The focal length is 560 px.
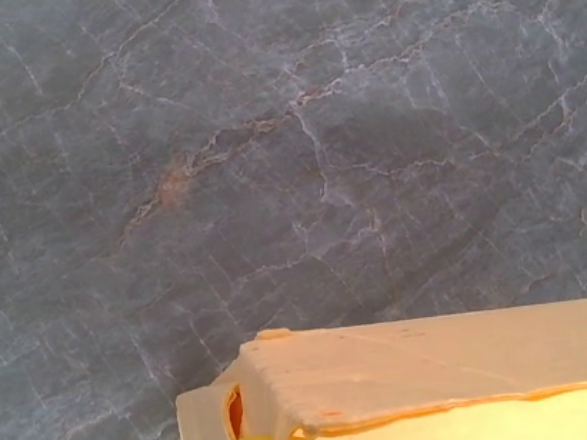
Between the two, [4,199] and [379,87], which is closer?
[4,199]

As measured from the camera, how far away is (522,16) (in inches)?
11.51

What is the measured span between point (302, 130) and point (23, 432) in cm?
15.6

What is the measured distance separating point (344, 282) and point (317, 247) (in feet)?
0.06

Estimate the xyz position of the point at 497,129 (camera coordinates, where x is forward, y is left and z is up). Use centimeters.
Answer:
(27.1, -9.6, 4.2)

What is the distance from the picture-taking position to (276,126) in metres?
0.24

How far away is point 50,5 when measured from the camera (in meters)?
0.22

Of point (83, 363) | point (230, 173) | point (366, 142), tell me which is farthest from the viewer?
point (366, 142)

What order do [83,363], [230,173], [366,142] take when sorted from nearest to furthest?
[83,363], [230,173], [366,142]

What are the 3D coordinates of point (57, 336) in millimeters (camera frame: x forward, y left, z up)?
(192, 83, -41)

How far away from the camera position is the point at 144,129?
220 millimetres

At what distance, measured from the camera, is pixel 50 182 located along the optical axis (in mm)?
204

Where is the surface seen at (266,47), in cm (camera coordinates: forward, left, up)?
(24.5, 1.2, 7.3)

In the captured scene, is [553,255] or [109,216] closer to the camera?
[109,216]

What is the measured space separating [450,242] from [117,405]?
15.3 cm

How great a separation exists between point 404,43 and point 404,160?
5.7cm

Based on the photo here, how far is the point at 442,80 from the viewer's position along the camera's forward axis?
0.27 m

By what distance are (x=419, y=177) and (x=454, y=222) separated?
0.03 m

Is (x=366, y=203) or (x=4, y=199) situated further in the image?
(x=366, y=203)

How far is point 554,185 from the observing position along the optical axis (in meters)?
0.27

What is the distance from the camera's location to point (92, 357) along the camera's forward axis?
0.635 feet

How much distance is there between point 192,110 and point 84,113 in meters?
0.04

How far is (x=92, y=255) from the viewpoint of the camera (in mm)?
202
